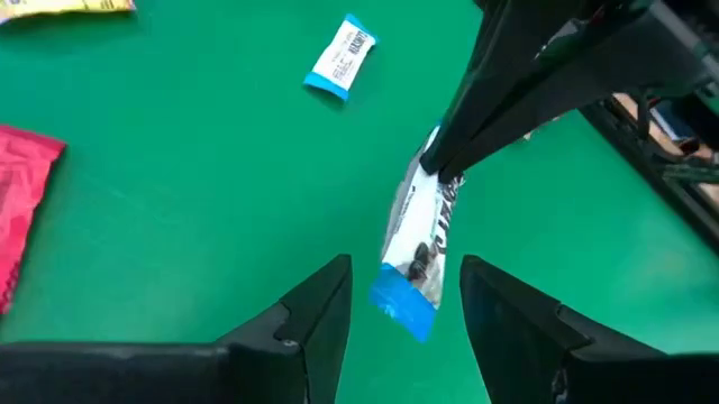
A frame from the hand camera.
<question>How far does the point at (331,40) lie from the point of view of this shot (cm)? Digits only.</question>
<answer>29.6</answer>
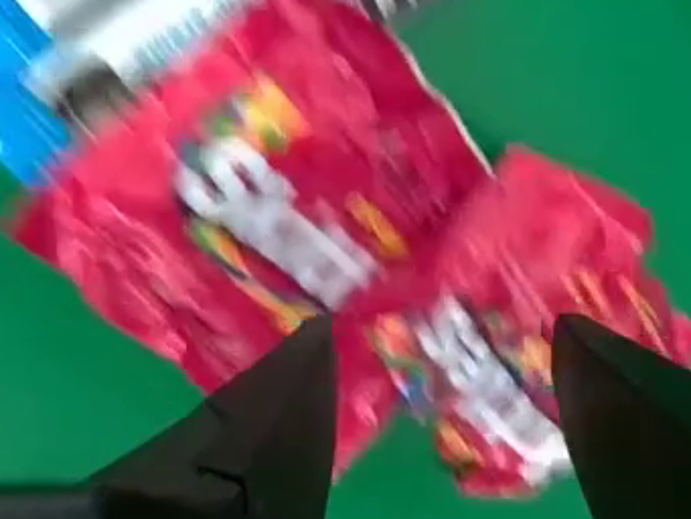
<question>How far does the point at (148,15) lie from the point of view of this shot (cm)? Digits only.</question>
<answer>10.6</answer>
